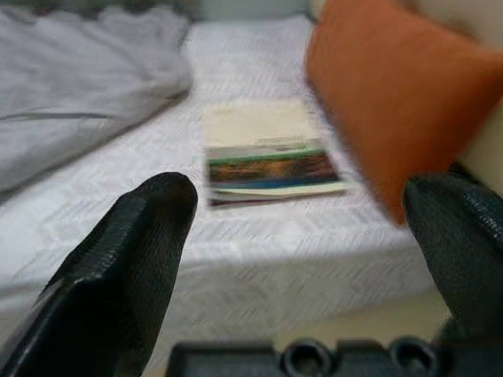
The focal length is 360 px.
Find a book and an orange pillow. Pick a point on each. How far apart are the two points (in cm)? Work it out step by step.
Book: pixel (265, 154), depth ≈ 59.9 cm
Orange pillow: pixel (407, 88), depth ≈ 46.7 cm
Difference across the image ≈ 20.6 cm
Depth difference = 59.9 − 46.7 = 13.2 cm
Straight-line distance = √(difference across the image² + depth difference²) = √(20.6² + 13.2²) = 24.5 cm
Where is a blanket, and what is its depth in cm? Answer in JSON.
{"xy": [68, 71], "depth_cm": 79.6}
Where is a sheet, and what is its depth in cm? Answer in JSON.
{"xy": [270, 268], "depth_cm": 47.3}
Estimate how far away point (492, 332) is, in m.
0.067
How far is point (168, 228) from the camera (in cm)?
8.2
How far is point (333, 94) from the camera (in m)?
0.644
